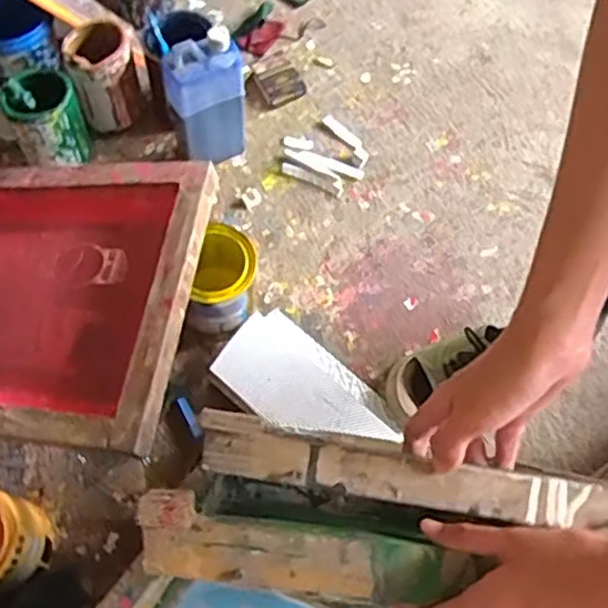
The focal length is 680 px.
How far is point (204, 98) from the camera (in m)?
0.924
